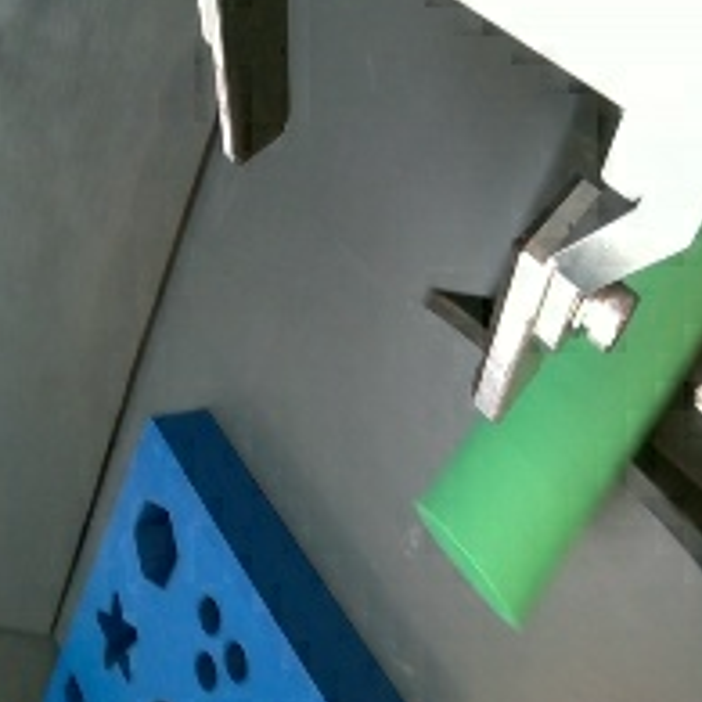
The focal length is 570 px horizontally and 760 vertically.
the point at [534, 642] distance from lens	28.0cm.
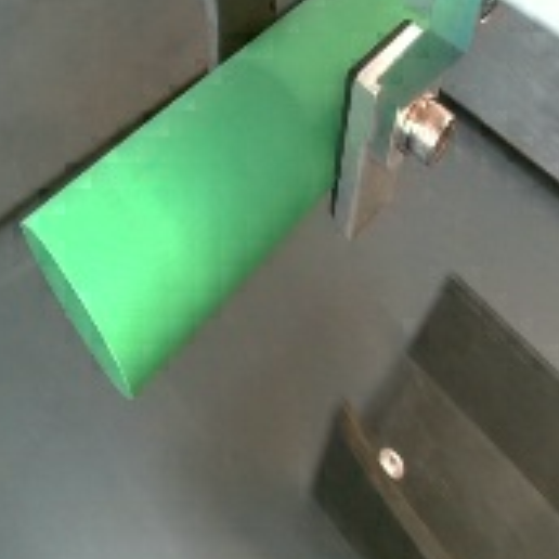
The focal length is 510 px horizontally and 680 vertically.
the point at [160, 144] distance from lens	11.7cm.
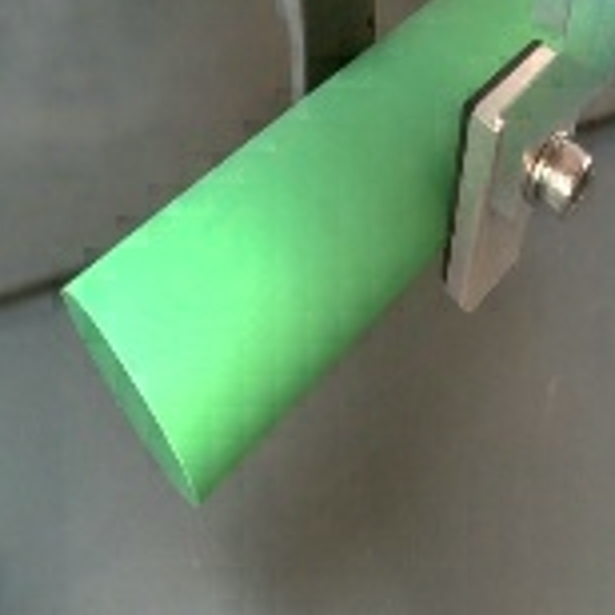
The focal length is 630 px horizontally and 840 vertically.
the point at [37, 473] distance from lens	22.4cm.
